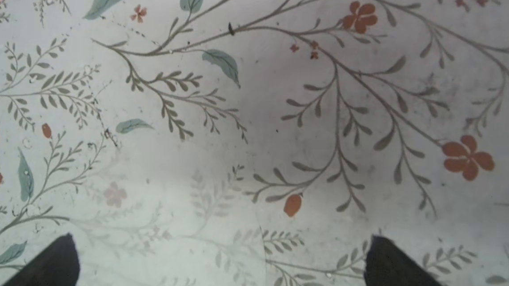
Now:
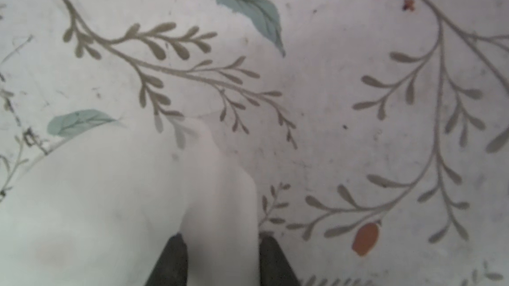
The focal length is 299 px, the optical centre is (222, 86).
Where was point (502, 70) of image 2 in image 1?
[382, 94]
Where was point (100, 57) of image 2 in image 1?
[143, 90]
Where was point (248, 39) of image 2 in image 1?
[219, 78]
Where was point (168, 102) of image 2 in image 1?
[176, 115]
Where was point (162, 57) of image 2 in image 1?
[174, 90]
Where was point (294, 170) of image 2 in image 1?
[246, 157]
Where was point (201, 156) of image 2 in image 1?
[192, 146]
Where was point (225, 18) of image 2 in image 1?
[207, 68]
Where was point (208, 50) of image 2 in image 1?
[197, 86]
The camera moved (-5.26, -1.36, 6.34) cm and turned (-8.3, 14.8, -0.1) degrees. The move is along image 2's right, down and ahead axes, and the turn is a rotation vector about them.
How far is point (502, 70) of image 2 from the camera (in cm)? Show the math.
In image 1: (382, 94)
Lens distortion: small
Without the rotation = (382, 94) rotated by (8.3, -14.8, 0.1) degrees = (294, 52)
Shift in x = 294 - 502 = -208 px
Pixels from centre = 294 - 222 = 72 px
Depth = (focal length · move right - pixels from centre · move ahead) / shift = (299 · (-5.26) - 72 · 6.34) / (-208) = (-1572.74 - 456.48) / (-208) = -2029.22 / (-208) = 9.8 cm
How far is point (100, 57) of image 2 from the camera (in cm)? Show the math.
In image 1: (143, 90)
Lens distortion: small
Without the rotation = (143, 90) rotated by (8.3, -14.8, 0.1) degrees = (51, 44)
Shift in x = 51 - 100 = -49 px
Pixels from centre = 51 - 222 = -171 px
Depth = (focal length · move right - pixels from centre · move ahead) / shift = (299 · (-5.26) - (-171) · 6.34) / (-49) = (-1572.74 - (-1084.14)) / (-49) = -488.6 / (-49) = 10.0 cm
